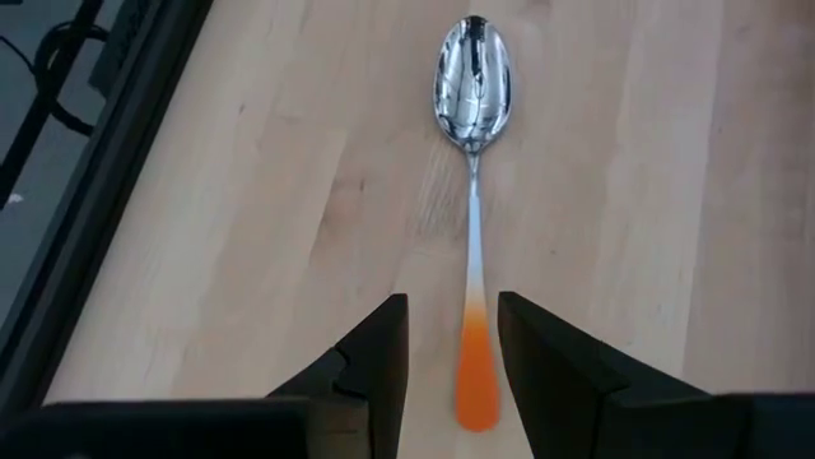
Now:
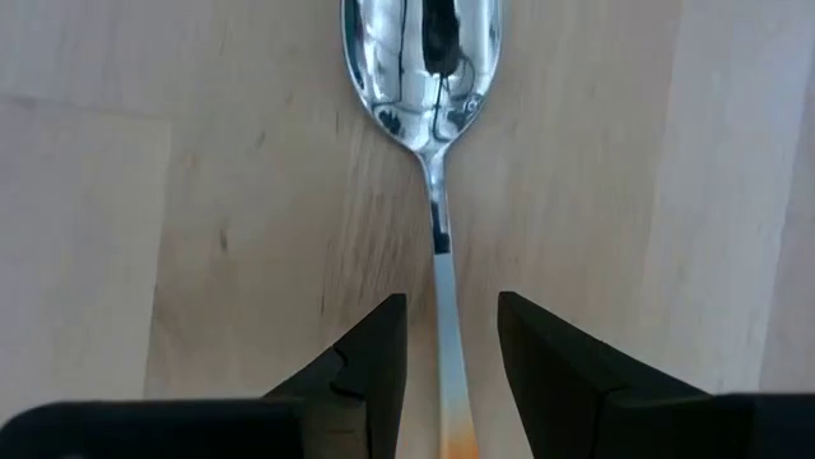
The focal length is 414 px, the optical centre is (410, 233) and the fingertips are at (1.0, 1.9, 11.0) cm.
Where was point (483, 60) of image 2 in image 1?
[500, 96]
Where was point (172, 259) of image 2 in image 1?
[335, 194]
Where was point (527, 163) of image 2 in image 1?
[528, 163]
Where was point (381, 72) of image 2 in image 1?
[448, 98]
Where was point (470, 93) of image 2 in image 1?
[493, 116]
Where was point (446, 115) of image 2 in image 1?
[480, 129]
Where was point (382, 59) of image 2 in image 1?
[450, 92]
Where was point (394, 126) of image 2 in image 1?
[451, 132]
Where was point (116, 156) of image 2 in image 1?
[318, 144]
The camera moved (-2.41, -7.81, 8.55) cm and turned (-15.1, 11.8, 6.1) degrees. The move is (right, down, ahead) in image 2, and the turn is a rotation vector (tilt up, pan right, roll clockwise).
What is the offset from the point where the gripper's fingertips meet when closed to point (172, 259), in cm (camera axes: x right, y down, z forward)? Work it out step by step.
In image 1: (335, 194)
Lens distortion: small
Without the rotation = (335, 194) rotated by (15.1, -11.8, -6.1) degrees = (223, 86)
Disparity in y = 86 - 259 = -173 px
Pixels from centre = 86 - 233 = -147 px
Depth = (focal length * move down - pixels from centre * move ahead) / disparity = (414 * (-7.81) - (-147) * 8.55) / (-173) = (-3233.34 - (-1256.85)) / (-173) = -1976.49 / (-173) = 11.4 cm
Right of the camera = (x - centre x) * depth / focal length = (172 - 410) * 11.4 / 414 = -6.6 cm
Down from the camera = (y - centre y) * depth / focal length = (259 - 233) * 11.4 / 414 = 0.7 cm
Offset = (right, down, depth) - fingertips = (-6.6, 0.7, 11.4) - (1.0, 1.9, 11.0) = (-7.6, -1.2, 0.4) cm
Would closing now pinch that exact spot? no
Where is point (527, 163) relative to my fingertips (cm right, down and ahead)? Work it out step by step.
In image 1: (528, 163)
Lens distortion: small
Without the rotation = (528, 163) rotated by (15.1, -11.8, -6.1) degrees = (431, 39)
Disparity in y = 39 - 163 = -124 px
Pixels from centre = 39 - 233 = -194 px
Depth = (focal length * move down - pixels from centre * move ahead) / disparity = (414 * (-7.81) - (-194) * 8.55) / (-124) = (-3233.34 - (-1658.7)) / (-124) = -1574.64 / (-124) = 12.7 cm
Right of the camera = (x - centre x) * depth / focal length = (527 - 410) * 12.7 / 414 = 3.6 cm
Down from the camera = (y - centre y) * depth / focal length = (163 - 233) * 12.7 / 414 = -2.1 cm
Offset = (right, down, depth) - fingertips = (3.6, -2.1, 12.7) - (1.0, 1.9, 11.0) = (2.6, -4.0, 1.7) cm
Would closing now pinch that exact spot? no
